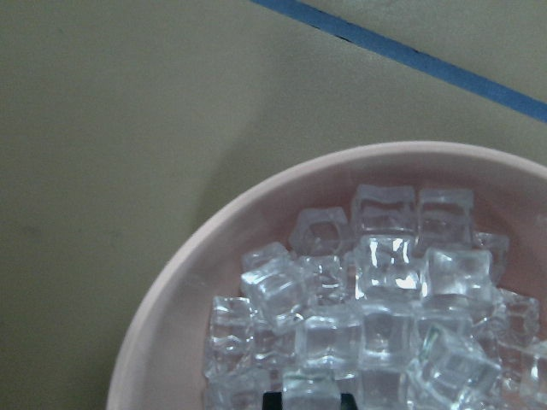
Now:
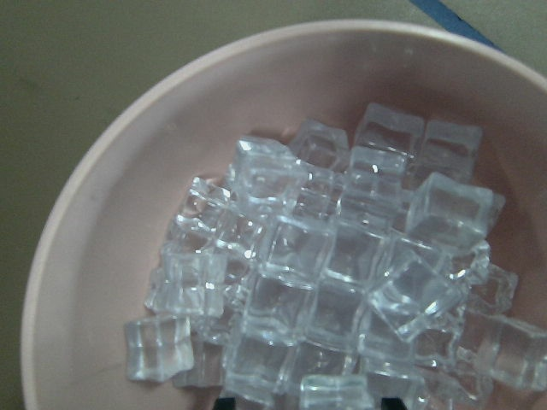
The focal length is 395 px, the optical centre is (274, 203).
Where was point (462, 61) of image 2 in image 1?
[439, 155]
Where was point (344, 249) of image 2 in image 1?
[374, 328]
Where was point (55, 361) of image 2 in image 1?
out of view
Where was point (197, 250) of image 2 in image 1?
[238, 363]
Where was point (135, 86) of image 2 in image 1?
[130, 203]
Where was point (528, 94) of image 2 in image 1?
[508, 168]
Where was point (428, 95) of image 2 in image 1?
[413, 174]
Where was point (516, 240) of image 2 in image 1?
[529, 269]
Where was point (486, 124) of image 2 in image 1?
[474, 186]
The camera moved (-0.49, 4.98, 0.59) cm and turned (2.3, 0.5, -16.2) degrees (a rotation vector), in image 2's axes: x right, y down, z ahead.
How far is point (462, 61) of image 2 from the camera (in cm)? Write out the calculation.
In image 1: (439, 155)
Lens distortion: small
Without the rotation = (439, 155) rotated by (-2.3, -0.5, 16.2) degrees = (439, 218)
Parallax in y = 218 - 61 = 157 px
Pixels from centre = 218 - 203 = 15 px
Depth = (focal length × move down - pixels from centre × move ahead) / parallax = (395 × 4.98 - 15 × 0.59) / 157 = (1967.1 - 8.85) / 157 = 1958.25 / 157 = 12.5 cm
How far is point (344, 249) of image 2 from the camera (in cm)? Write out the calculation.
In image 1: (374, 328)
Lens distortion: small
Without the rotation = (374, 328) rotated by (-2.3, -0.5, 16.2) degrees = (330, 368)
Parallax in y = 368 - 249 = 119 px
Pixels from centre = 368 - 203 = 165 px
Depth = (focal length × move down - pixels from centre × move ahead) / parallax = (395 × 4.98 - 165 × 0.59) / 119 = (1967.1 - 97.35) / 119 = 1869.75 / 119 = 15.7 cm
